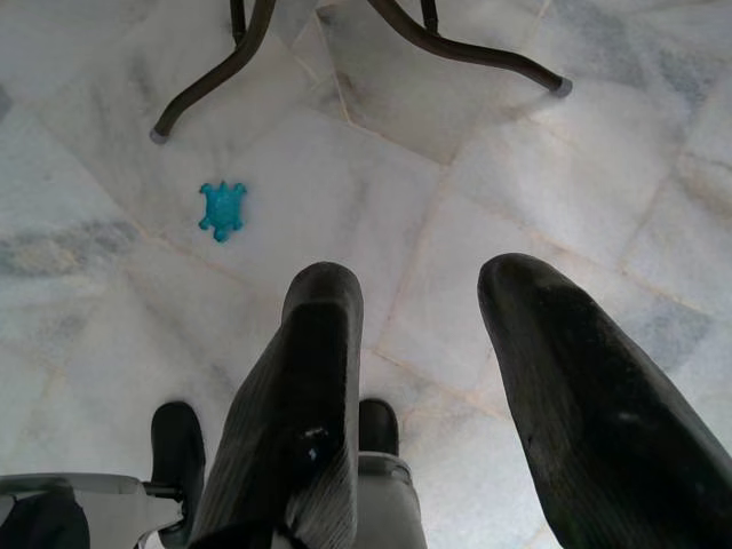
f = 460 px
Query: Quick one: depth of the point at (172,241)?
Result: 67.2 centimeters
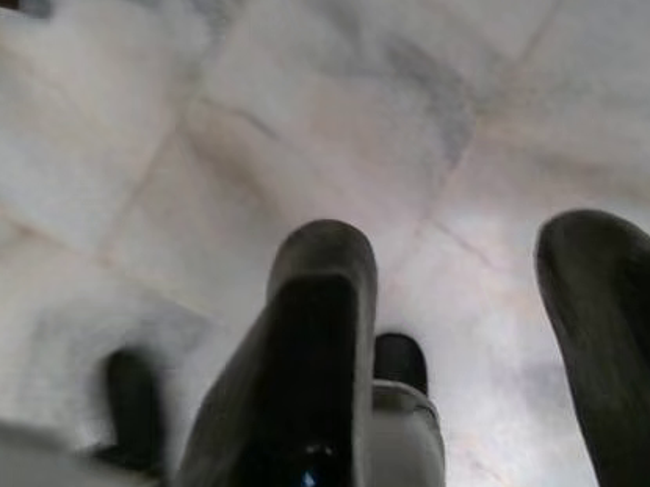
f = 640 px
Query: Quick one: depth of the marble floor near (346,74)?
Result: 65.4 centimeters
